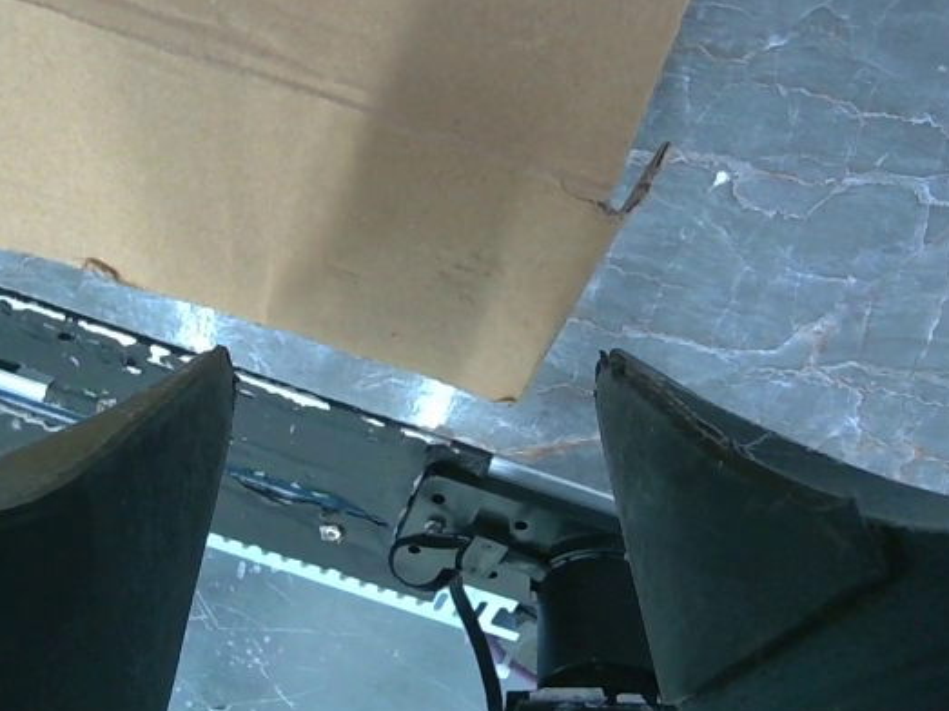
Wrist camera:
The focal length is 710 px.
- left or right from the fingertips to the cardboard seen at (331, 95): Left.
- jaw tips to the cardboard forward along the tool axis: 31 millimetres.
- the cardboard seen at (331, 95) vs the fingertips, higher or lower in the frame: Higher.
